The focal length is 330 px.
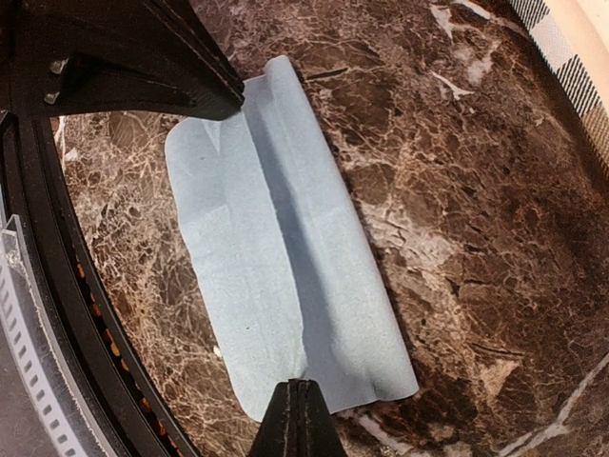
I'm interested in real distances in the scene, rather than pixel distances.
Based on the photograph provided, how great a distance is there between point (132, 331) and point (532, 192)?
0.18 meters

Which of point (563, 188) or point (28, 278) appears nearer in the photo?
point (563, 188)

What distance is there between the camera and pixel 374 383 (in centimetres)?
10.3

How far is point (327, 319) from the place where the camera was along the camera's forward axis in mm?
110

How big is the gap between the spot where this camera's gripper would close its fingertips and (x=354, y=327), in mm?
30

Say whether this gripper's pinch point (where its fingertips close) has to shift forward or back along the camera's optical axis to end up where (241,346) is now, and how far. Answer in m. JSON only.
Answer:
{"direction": "forward", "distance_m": 0.027}

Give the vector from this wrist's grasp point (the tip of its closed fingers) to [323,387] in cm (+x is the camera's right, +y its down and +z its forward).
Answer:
(0.9, 0.4, 1.4)

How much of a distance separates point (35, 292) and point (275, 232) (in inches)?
6.45

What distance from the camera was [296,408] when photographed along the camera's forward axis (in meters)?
0.08

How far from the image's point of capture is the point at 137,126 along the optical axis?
147 millimetres

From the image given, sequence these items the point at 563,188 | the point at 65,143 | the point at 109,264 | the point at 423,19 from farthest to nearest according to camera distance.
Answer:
the point at 65,143 → the point at 109,264 → the point at 423,19 → the point at 563,188

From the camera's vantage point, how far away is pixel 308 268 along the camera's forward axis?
113mm

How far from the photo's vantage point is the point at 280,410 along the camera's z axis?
0.244ft

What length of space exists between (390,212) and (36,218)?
0.21 metres

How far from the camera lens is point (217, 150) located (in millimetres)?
130

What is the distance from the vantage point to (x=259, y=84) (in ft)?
0.42

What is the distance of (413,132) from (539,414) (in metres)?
0.12

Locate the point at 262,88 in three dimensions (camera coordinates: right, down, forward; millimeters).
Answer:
(-14, -59, 127)

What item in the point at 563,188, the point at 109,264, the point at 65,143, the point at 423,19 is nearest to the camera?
the point at 563,188

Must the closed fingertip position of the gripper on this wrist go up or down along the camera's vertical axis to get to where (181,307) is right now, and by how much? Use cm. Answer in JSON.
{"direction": "up", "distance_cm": 1.9}

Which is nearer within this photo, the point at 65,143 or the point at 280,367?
the point at 280,367

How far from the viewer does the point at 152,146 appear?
0.14m

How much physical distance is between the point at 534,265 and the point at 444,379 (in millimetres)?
52

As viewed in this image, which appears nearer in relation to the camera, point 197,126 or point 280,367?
point 280,367

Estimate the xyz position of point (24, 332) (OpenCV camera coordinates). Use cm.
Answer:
(-18.2, 6.9, 15.9)

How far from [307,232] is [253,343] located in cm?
4.7

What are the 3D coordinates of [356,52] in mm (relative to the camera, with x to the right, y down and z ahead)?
(25, -73, 120)
